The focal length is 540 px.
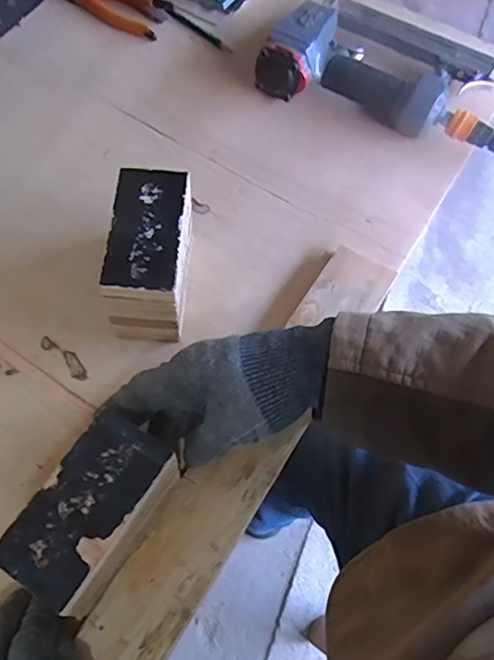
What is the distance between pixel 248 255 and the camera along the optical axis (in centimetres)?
53.5

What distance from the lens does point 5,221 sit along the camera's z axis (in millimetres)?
527

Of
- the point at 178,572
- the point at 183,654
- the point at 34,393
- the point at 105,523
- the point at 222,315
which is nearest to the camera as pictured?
the point at 105,523

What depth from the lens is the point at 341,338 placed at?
0.343 meters

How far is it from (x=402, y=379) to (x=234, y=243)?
261 millimetres

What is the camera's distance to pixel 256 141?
0.602m

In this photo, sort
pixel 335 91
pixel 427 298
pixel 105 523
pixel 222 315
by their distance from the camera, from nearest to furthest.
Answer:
pixel 105 523
pixel 222 315
pixel 335 91
pixel 427 298

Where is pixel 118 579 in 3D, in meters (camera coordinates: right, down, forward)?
(-0.094, 0.182, 0.371)

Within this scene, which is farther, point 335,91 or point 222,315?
point 335,91

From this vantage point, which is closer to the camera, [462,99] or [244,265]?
[244,265]

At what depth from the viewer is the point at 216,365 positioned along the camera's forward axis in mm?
353

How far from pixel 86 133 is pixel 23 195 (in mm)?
107

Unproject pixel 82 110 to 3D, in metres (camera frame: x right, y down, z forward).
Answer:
(-0.185, -0.244, 0.606)

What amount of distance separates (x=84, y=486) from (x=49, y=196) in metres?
0.338

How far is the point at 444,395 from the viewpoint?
323mm

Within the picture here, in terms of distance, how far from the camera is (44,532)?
31.3 centimetres

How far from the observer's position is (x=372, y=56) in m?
0.647

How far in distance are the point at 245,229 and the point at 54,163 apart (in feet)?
0.714

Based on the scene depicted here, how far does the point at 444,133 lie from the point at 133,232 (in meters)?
0.371

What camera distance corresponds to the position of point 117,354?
18.63 inches

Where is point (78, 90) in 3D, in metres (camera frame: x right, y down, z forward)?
(-0.193, -0.271, 0.617)

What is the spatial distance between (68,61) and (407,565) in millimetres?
643

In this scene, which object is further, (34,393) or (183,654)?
(183,654)
